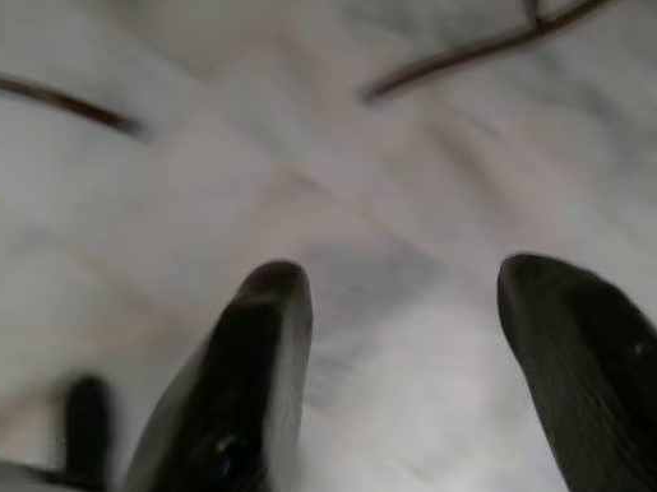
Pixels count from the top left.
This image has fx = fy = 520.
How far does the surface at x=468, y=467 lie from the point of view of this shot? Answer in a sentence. I'd estimate 0.617 metres.
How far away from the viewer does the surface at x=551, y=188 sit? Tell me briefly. 0.760 metres from the camera.
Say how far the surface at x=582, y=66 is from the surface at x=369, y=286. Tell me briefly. Just about 0.496 metres.
